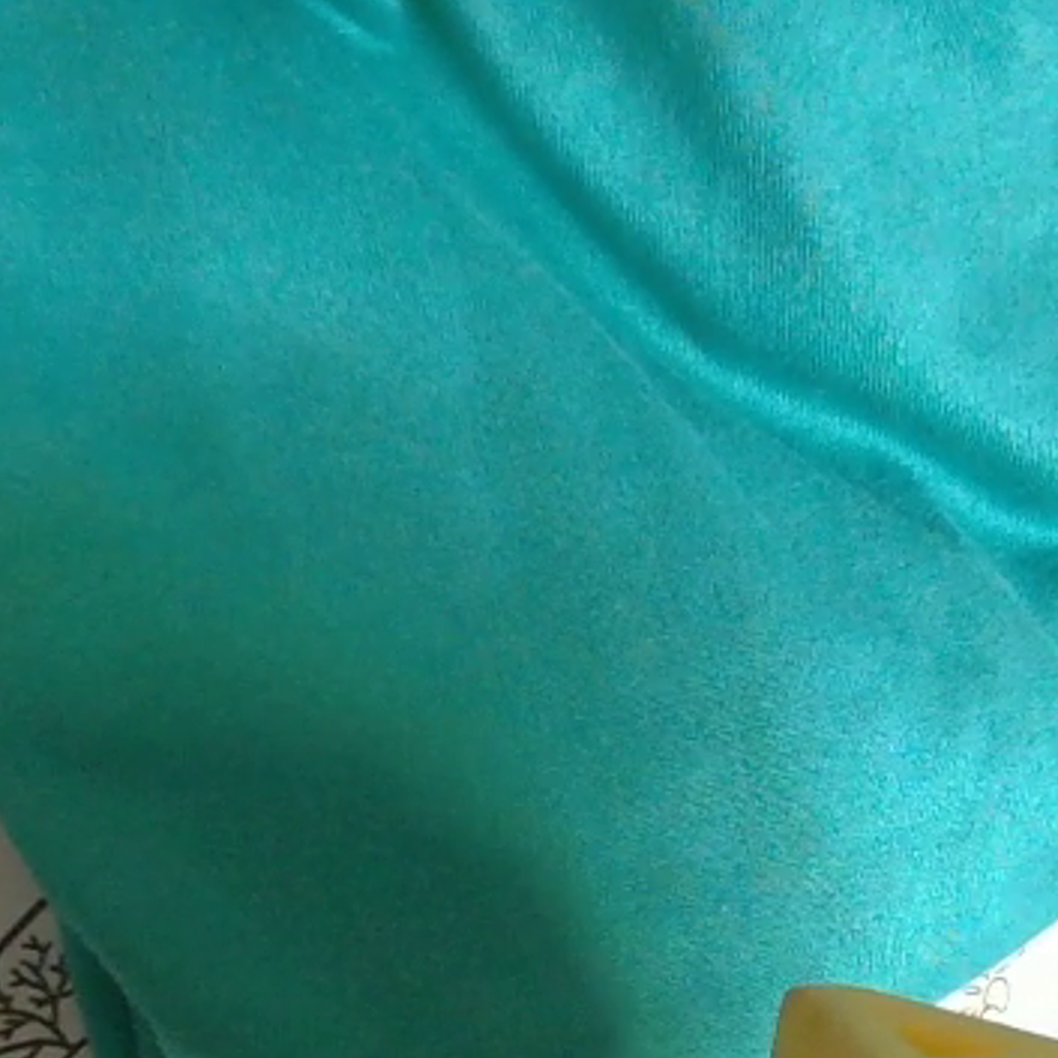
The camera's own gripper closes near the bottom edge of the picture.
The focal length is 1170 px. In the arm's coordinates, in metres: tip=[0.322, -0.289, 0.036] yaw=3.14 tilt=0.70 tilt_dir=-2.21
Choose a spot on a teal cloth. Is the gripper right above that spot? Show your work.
Teal cloth: at (570, 451)
Spot straight below the gripper: (345, 1028)
Gap right in the picture ≈ 0.019 m
Gap up in the picture ≈ 0.050 m
Picture right, in the arm's axes = (cos(yaw), sin(yaw)) = (cos(3.14), sin(3.14)) = (-1.000, 0.002)
Picture up, in the arm's axes = (-sin(yaw), cos(yaw)) = (-0.002, -1.000)
Move = gap right * picture right + gap up * picture up = 0.019 * (-1.000, 0.002) + 0.050 * (-0.002, -1.000) = (-0.019, -0.050) m
Goal = tip + move = (0.322, -0.289) + (-0.019, -0.050) = (0.303, -0.339) m
Distance to move = sqrt((-0.019)^2 + (-0.050)^2) = 0.053 m
Lined up (within 0.02 m)? 0.053 >= 0.02, so no
